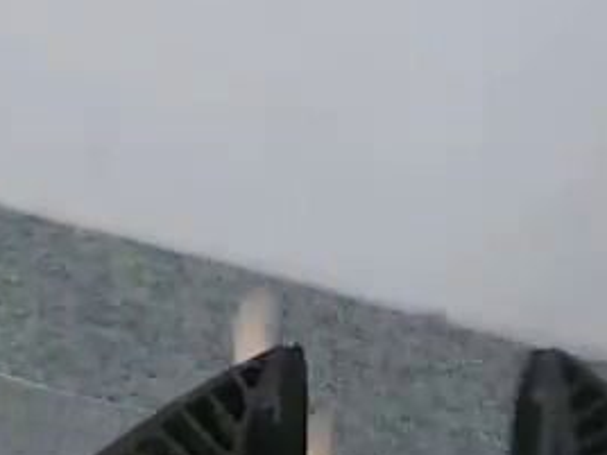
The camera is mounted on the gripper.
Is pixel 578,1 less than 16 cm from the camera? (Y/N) N
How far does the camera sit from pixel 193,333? 43.7 cm
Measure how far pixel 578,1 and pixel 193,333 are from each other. 20.9 cm
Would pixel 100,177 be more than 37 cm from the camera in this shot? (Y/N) Y
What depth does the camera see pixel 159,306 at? 44.6 cm
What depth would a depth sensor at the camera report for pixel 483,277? 48.7 cm
